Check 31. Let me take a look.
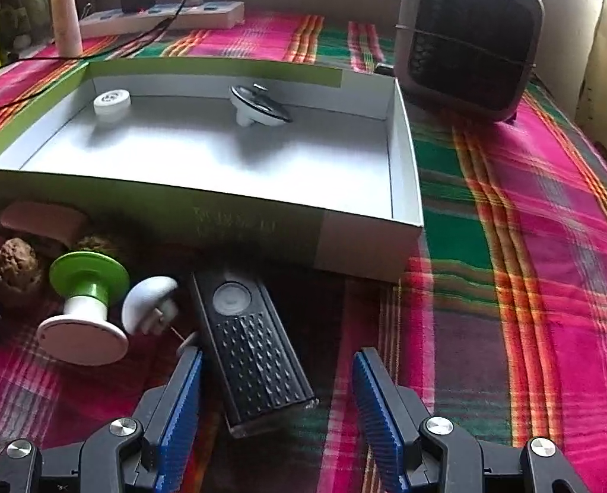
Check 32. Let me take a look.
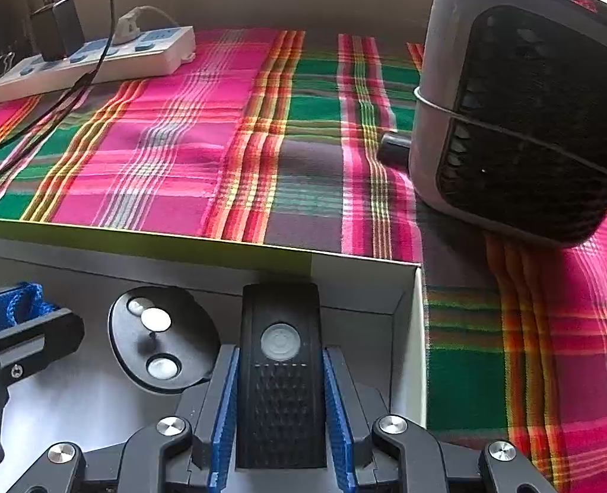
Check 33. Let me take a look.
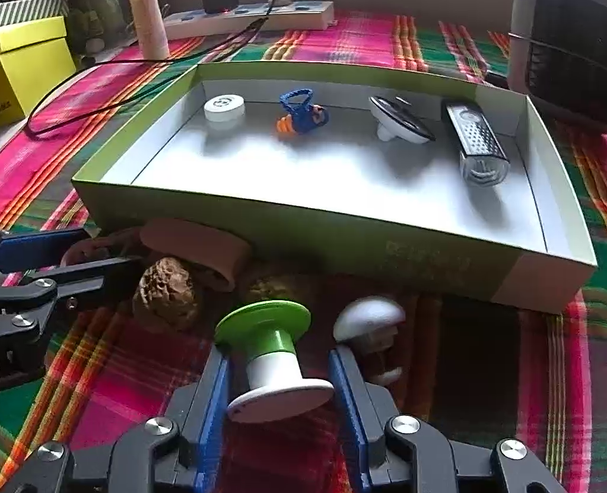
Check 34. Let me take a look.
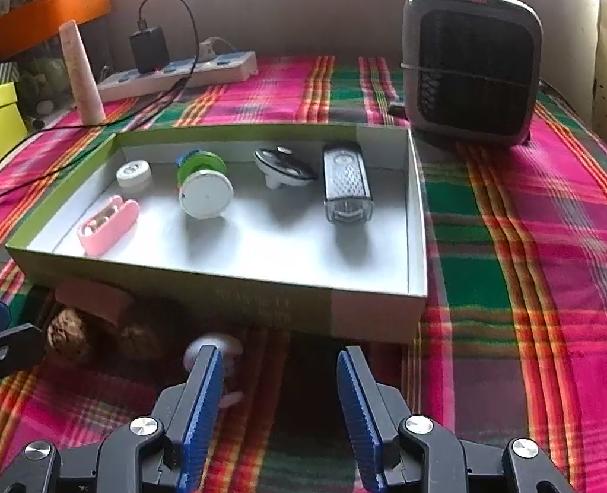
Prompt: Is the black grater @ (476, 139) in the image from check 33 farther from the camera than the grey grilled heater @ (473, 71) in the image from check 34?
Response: no

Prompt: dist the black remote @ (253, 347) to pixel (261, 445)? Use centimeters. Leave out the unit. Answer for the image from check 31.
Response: 3.5

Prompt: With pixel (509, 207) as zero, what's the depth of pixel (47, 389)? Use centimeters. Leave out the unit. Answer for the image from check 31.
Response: -9.6

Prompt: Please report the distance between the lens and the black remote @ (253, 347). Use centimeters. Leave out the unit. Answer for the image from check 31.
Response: 10.7

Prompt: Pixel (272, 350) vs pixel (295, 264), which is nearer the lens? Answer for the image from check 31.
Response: pixel (272, 350)

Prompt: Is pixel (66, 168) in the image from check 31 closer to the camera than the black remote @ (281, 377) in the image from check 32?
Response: no

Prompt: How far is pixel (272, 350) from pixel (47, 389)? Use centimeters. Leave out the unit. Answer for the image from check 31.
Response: 9.0

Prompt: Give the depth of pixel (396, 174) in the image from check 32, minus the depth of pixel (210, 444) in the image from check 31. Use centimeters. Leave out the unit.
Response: 9.4

